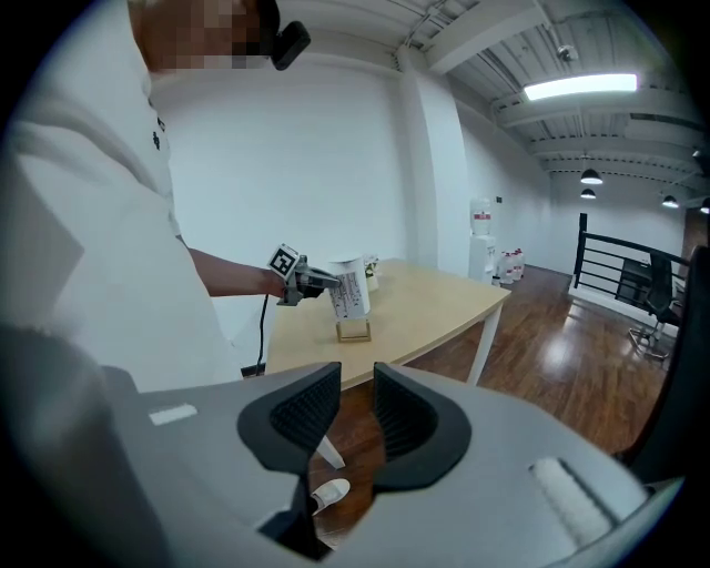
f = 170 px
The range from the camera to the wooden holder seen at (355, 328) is 21.6in.
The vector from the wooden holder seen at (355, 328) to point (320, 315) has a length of 7.6in.
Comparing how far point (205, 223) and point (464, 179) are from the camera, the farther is point (464, 179).
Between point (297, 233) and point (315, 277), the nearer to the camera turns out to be point (315, 277).
